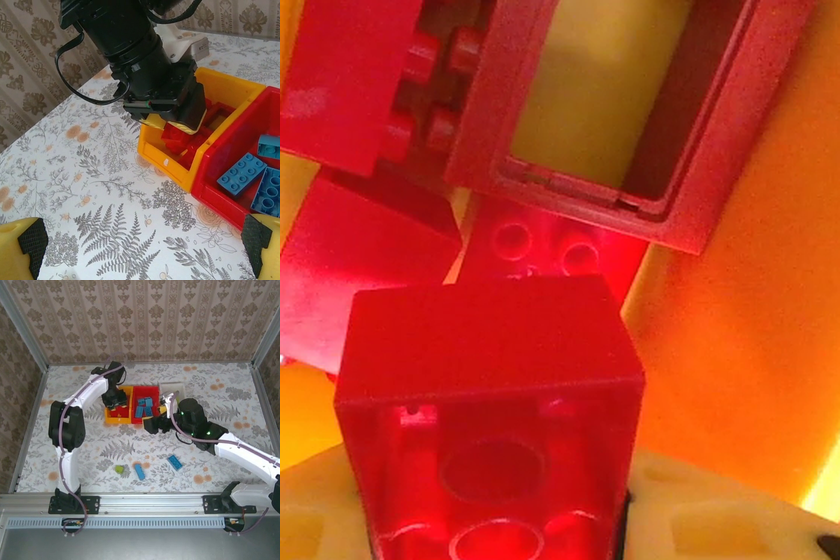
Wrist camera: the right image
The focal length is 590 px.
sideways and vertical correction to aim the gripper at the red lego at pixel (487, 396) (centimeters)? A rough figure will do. left 0 cm; up 3 cm
